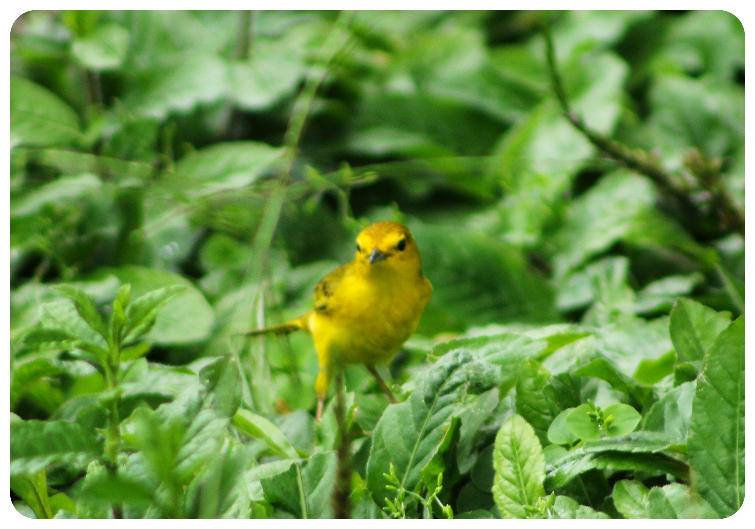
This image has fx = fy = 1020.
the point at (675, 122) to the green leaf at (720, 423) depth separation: 35.4 centimetres.
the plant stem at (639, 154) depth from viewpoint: 72.5 centimetres.
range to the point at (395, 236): 63.0 centimetres.
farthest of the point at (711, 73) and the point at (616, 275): The point at (711, 73).
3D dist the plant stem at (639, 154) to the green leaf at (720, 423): 28.3 centimetres.
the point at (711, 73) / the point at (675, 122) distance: 7.7 centimetres.
